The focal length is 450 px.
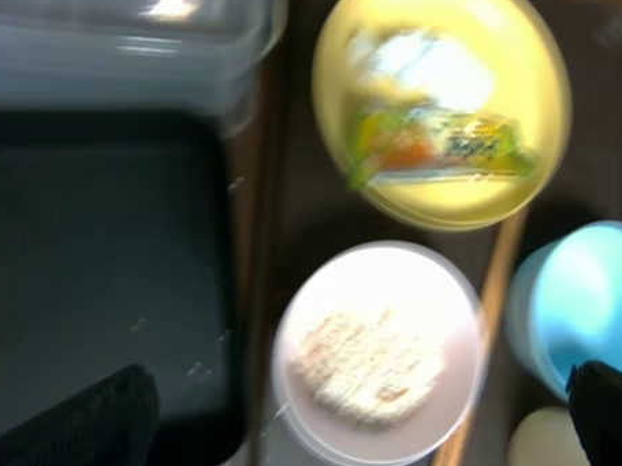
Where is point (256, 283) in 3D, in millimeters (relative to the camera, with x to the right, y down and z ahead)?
(-32, 31, 274)

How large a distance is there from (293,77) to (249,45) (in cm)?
10.6

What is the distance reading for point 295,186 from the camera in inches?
11.16

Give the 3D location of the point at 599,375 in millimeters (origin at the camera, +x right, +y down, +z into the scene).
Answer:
(55, 27, 79)

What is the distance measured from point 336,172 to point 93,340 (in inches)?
6.70

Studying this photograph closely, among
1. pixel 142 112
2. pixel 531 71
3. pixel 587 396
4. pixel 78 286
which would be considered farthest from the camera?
pixel 531 71

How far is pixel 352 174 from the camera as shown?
0.903 ft

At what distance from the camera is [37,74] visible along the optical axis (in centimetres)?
20.0

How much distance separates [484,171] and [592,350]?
15.6 cm

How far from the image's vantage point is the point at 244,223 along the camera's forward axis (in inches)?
10.85

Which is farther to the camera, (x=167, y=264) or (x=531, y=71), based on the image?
(x=531, y=71)

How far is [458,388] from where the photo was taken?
24.9 cm

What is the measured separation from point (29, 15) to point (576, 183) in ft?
1.233

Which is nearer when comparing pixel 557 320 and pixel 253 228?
pixel 253 228

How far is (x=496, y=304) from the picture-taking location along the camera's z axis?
30.3cm

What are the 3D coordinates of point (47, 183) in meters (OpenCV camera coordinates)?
(-0.143, -0.027, 0.258)

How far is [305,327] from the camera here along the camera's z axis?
0.276 meters

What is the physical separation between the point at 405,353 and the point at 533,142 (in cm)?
17.8

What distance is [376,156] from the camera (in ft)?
0.906

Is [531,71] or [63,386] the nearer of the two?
[63,386]

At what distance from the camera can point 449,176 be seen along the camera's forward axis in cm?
30.0

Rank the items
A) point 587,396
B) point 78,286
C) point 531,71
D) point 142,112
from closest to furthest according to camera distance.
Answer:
point 587,396 → point 142,112 → point 78,286 → point 531,71

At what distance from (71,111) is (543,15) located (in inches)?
13.25
